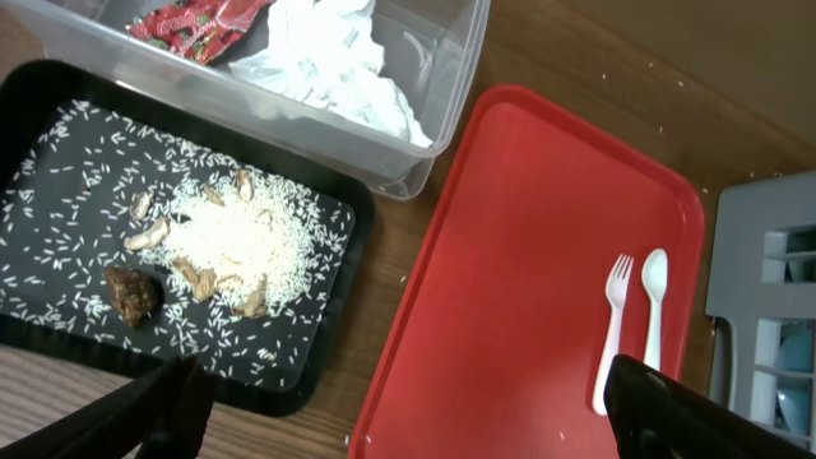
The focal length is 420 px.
> Looking at the image, how far left or right of the fingertips is the red wrapper in centimeters?
Left: 18.3 cm.
> Along the approach direction, how far is the red serving tray at pixel (559, 202) past the fingertips in centimeters?
Approx. 32.9 cm.
> Give the lateral move that would center the gripper on the red serving tray at pixel (559, 202). (Unit: centimeters)
Right: 15.6 cm.
> quick check: the black tray at pixel (46, 83) left or right of the tool tip
Left.
> vertical offset, wrist-cam image, gripper line to the red wrapper
(Unit: centimeters)
Up: 7.4 cm.
